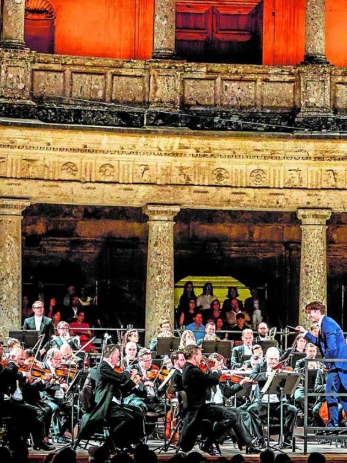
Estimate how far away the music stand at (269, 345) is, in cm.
2095.3
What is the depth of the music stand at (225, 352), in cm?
2034.4
